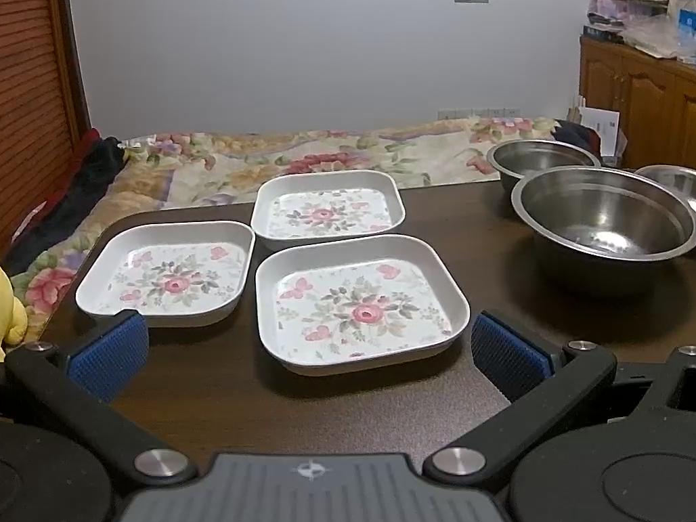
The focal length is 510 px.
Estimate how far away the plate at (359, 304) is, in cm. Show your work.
Actual size ≈ 15.3 cm
Edge pixels: (258, 318), (459, 289)
Size in pixels = √((459 - 258)² + (318 - 289)²) = 203 px
Depth = focal length × actual size / size in pixels = 510 × 15.3 / 203 = 38.4 cm
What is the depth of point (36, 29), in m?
1.112
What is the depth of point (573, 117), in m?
2.076
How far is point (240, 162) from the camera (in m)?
1.450
